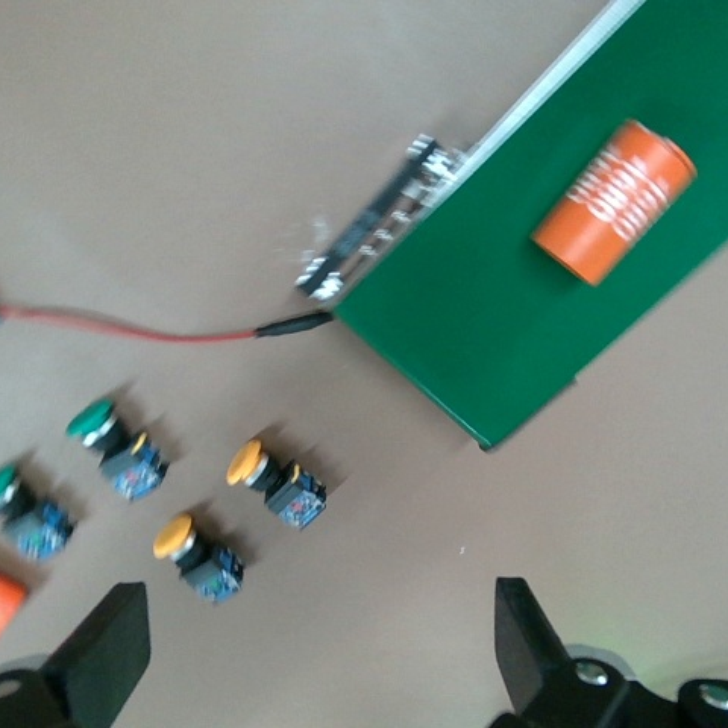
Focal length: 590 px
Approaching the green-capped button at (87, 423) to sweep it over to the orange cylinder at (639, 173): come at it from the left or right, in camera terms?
left

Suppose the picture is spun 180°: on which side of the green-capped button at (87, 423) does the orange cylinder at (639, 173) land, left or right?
left

